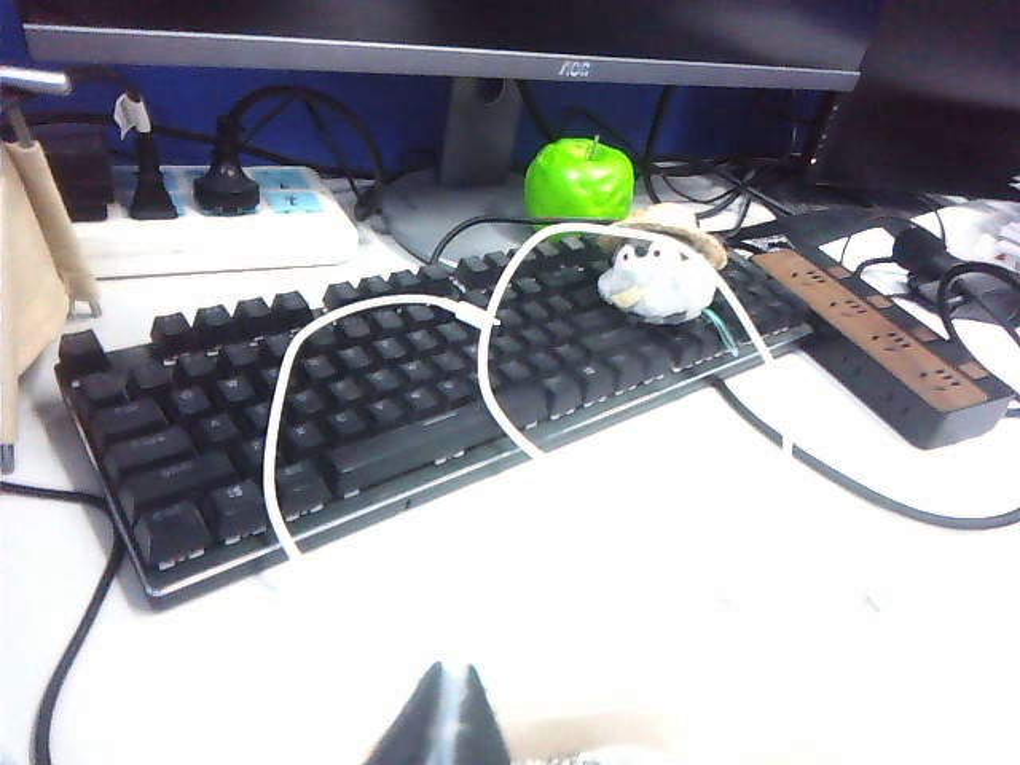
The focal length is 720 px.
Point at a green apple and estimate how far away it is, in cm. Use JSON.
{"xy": [579, 176], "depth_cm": 50.7}
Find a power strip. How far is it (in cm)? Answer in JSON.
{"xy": [921, 383], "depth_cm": 44.8}
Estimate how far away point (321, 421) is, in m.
0.32
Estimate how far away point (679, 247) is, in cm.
40.2
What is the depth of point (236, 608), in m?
0.28
